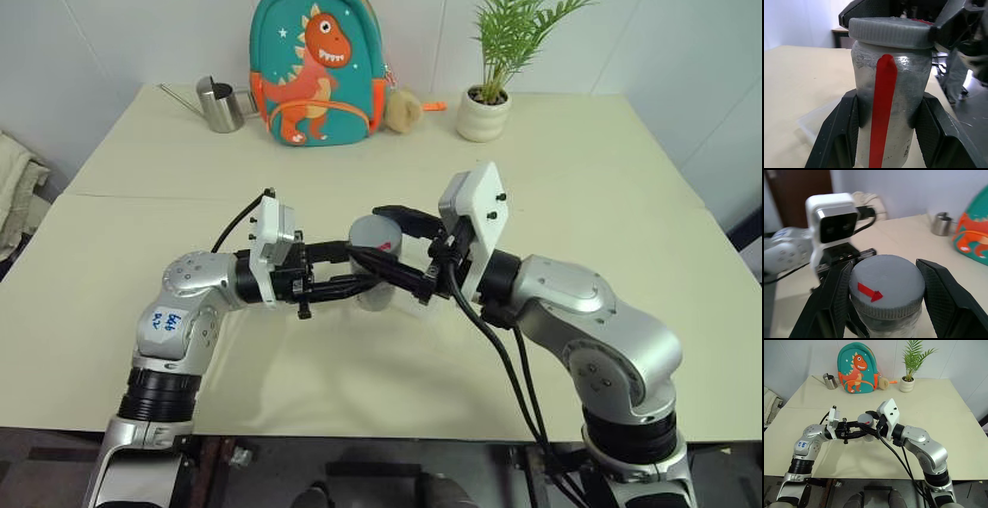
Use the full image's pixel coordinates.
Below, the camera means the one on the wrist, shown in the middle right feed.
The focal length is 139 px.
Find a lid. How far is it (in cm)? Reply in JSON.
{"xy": [886, 282], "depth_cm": 8.3}
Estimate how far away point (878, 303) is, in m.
0.07
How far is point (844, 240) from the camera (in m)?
0.17
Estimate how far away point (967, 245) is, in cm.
44.1
